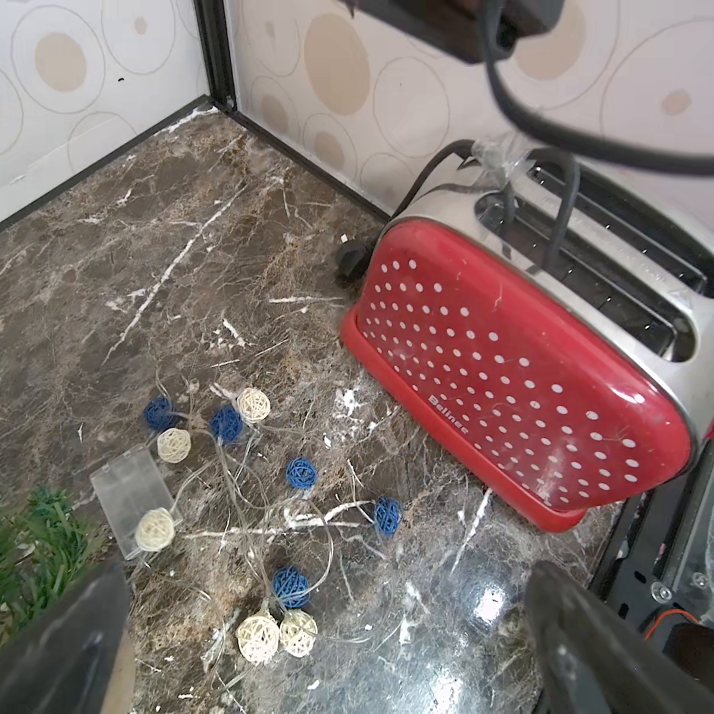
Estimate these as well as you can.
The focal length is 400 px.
> You're trying to reach the red dotted toaster at (520, 382). Move left or right?
right
> How much more forward travel do the fingers need to be level with the red dotted toaster at (520, 382)? No need to be exact.
0.17 m
